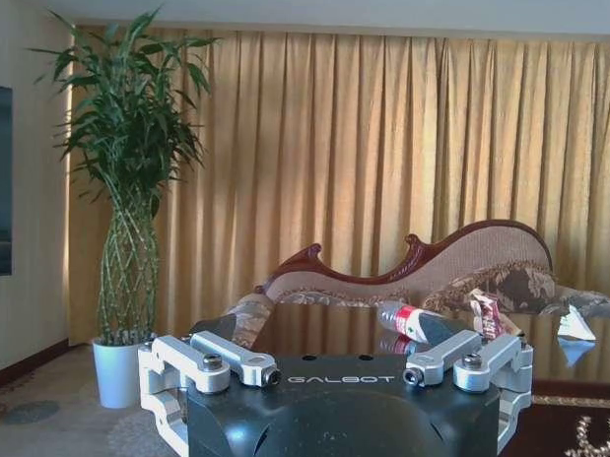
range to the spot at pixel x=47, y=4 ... 241 cm
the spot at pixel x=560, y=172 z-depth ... 273 cm
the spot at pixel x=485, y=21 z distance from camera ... 236 cm
